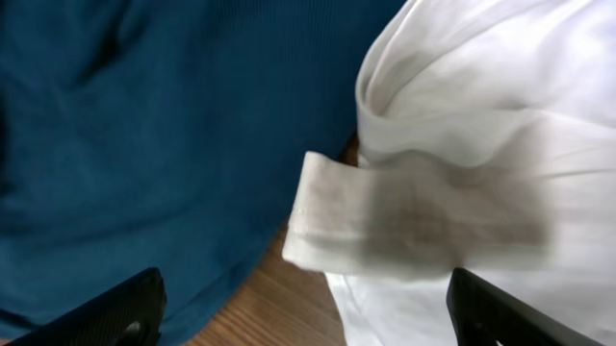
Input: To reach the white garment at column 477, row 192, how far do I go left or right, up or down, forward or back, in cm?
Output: 6.8cm right, 1.1cm up and 3.7cm forward
